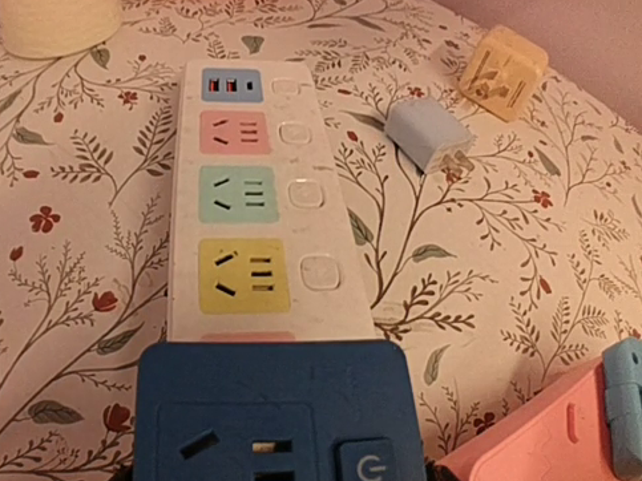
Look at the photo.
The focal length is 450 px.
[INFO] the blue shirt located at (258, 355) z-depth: no blue shirt in this image
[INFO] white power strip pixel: (253, 203)
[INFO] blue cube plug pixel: (273, 463)
